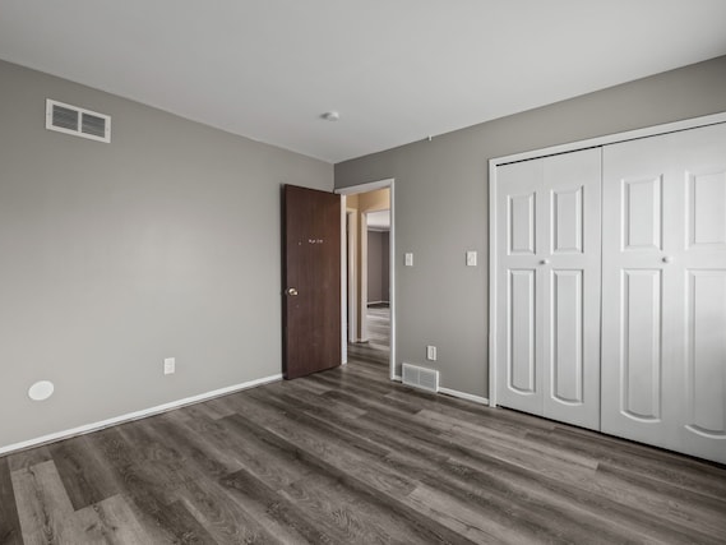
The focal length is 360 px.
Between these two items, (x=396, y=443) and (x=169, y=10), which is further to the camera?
(x=396, y=443)

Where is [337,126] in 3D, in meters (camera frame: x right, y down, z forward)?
(-0.23, -1.32, 3.26)

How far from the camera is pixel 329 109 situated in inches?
115

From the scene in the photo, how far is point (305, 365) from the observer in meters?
3.95

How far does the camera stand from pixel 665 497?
1.83 metres

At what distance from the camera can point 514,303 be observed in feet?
9.56

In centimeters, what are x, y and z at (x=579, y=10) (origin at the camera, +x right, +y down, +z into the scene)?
(109, -131, 178)

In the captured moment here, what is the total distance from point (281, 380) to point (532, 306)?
8.38 feet

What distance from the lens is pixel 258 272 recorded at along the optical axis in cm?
366

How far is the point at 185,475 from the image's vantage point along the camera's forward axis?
2.07 metres

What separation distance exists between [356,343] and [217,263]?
282cm

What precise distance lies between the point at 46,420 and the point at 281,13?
292 cm

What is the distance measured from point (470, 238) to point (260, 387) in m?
2.47

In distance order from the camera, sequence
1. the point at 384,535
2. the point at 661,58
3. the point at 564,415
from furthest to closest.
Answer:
the point at 564,415
the point at 661,58
the point at 384,535

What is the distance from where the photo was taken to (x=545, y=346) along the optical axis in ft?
9.06

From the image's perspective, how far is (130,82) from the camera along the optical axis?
8.33 ft

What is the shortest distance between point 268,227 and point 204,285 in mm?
874

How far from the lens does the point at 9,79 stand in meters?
2.30

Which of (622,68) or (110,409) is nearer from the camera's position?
(622,68)

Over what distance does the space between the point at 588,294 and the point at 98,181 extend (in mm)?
3639

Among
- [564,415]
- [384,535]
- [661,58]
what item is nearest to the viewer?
[384,535]

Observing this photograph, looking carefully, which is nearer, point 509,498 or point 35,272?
point 509,498

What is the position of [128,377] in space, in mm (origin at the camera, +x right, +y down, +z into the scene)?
(-1805, 807, 2805)
